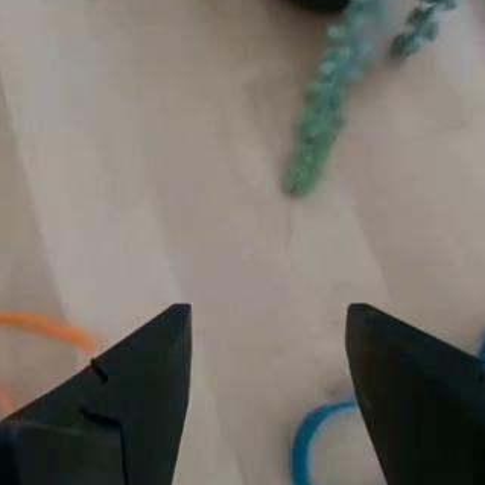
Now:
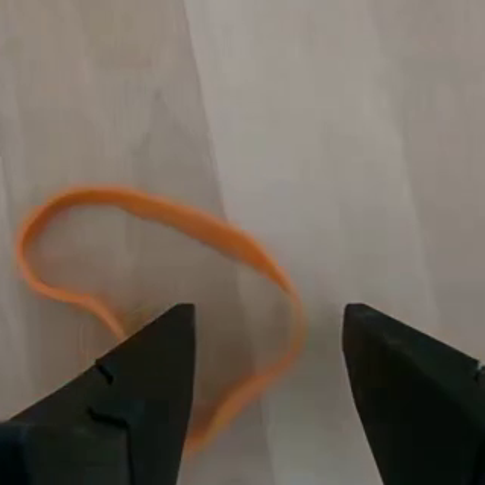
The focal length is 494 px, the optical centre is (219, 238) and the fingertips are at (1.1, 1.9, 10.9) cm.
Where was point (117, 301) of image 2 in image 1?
[5, 386]
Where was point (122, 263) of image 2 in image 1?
[6, 362]
